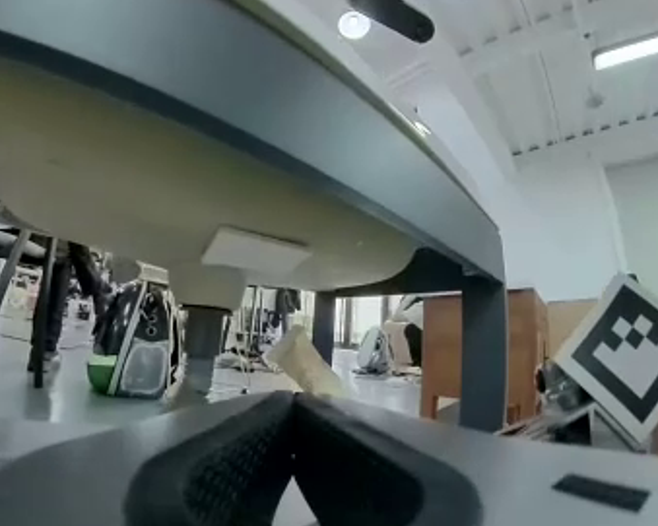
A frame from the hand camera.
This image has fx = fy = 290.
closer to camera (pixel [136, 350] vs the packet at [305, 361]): The packet at [305, 361].
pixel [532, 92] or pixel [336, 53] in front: Pixel [336, 53].
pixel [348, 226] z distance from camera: 9.5 inches.
